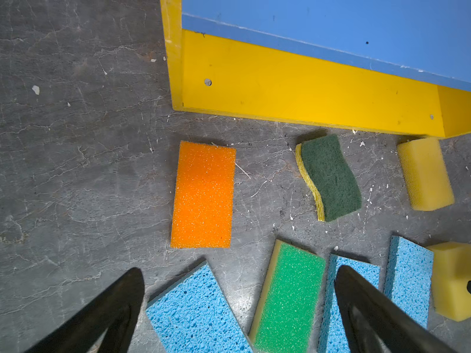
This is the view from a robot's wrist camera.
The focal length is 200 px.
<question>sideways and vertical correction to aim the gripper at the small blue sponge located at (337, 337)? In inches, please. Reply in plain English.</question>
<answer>The lateral and vertical move bringing the gripper in line with the small blue sponge located at (337, 337) is 5.0 inches right and 8.3 inches down.</answer>
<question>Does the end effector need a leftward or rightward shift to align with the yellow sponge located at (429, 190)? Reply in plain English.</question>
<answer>Aligning the TCP with the yellow sponge located at (429, 190) requires a shift to the right.</answer>
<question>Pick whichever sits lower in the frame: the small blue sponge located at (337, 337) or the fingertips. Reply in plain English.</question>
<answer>The small blue sponge located at (337, 337) is lower in the frame.</answer>
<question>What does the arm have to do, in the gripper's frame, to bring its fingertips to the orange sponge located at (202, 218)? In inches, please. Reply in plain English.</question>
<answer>The TCP reaches the orange sponge located at (202, 218) after a tool-frame translation of 1.7 inches left, 2.5 inches down and 4.6 inches forward.</answer>
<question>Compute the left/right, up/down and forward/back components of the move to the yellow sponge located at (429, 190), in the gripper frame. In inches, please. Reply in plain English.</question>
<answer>In the end effector's frame, the offset from the fingertips to the yellow sponge located at (429, 190) is 12.3 inches right, 3.5 inches down and 8.4 inches forward.</answer>
